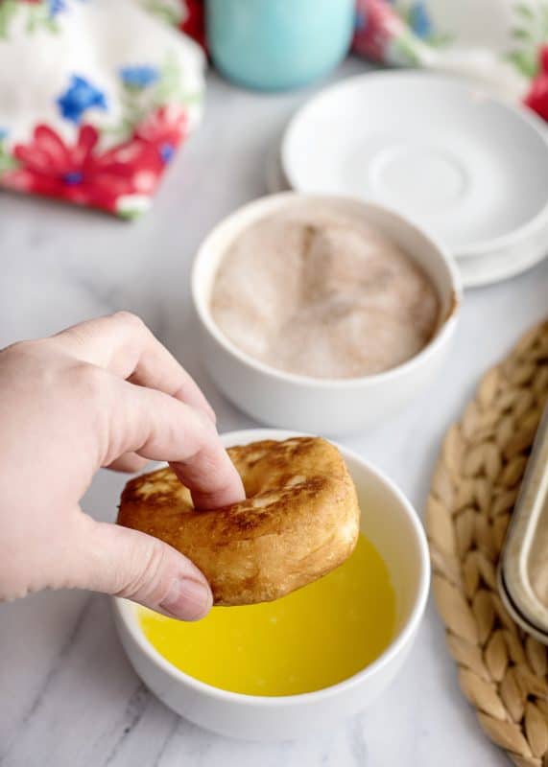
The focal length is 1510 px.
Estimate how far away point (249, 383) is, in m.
0.65
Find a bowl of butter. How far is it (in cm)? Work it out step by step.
Position in the image: (295, 631)
Edge pixels: (168, 706), (427, 547)
Span in pixels = sqrt((427 - 168)**2 + (706 - 547)**2) = 304 px
Physical span ~ 11.3 cm
Depth = focal length * physical span / span in pixels = 1510 * 11.3 / 304 = 56.1 cm
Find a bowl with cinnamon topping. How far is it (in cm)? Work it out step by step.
Position in the image: (322, 310)
Edge pixels: (194, 298), (455, 323)
Span in pixels = sqrt((455 - 194)**2 + (323 - 298)**2) = 262 px
Physical span ~ 12.1 cm
Depth = focal length * physical span / span in pixels = 1510 * 12.1 / 262 = 69.7 cm
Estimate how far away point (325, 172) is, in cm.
81.1
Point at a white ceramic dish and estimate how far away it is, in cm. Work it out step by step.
Position in the image: (338, 697)
Edge pixels: (191, 720), (421, 527)
Span in pixels = sqrt((421 - 191)**2 + (720 - 527)**2) = 300 px
Physical span ~ 10.7 cm
Depth = focal length * physical span / span in pixels = 1510 * 10.7 / 300 = 53.9 cm
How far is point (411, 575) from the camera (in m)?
0.57
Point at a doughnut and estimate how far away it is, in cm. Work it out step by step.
Position in the image: (260, 523)
Edge pixels: (120, 523), (358, 510)
Span in pixels = sqrt((358 - 120)**2 + (523 - 510)**2) = 238 px
Physical span ~ 8.3 cm
Depth = focal length * physical span / span in pixels = 1510 * 8.3 / 238 = 52.7 cm
